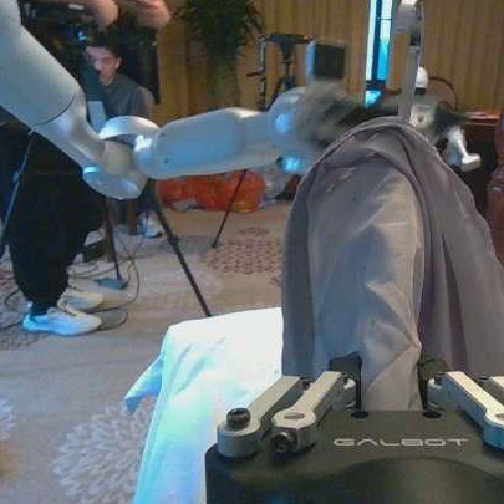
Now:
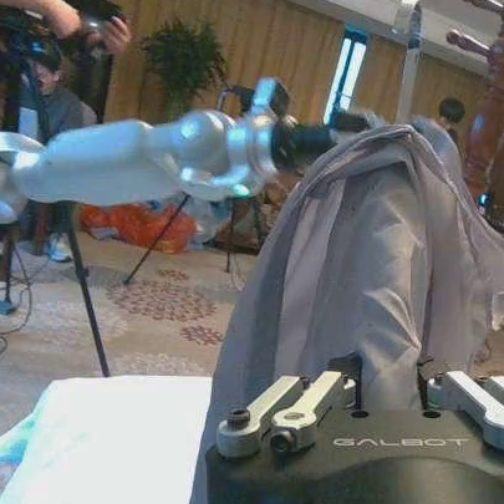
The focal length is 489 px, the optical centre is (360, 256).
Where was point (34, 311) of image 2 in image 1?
[143, 283]
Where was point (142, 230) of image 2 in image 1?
[217, 196]
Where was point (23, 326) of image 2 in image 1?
[136, 297]
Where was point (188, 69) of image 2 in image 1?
[225, 28]
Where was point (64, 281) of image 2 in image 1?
[161, 254]
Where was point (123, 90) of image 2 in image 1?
[171, 65]
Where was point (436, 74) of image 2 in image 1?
out of view
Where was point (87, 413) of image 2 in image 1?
[203, 345]
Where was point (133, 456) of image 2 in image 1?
[248, 372]
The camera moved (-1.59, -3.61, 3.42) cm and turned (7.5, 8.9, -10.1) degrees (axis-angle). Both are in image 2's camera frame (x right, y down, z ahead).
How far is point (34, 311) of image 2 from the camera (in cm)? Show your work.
In image 1: (143, 283)
Lens distortion: small
With the camera's turn undone = (143, 283) rotated by (-7.5, -8.9, 10.1) degrees = (34, 303)
Disparity in y = 303 - 311 = -8 px, too small to triangulate
Depth by eye ~ 215.2 cm
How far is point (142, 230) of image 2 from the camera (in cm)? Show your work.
In image 1: (217, 196)
Lens distortion: small
With the camera's turn undone = (217, 196) rotated by (-7.5, -8.9, 10.1) degrees = (140, 226)
Disparity in y = 226 - 230 = -4 px, too small to triangulate
Depth by eye ~ 349.9 cm
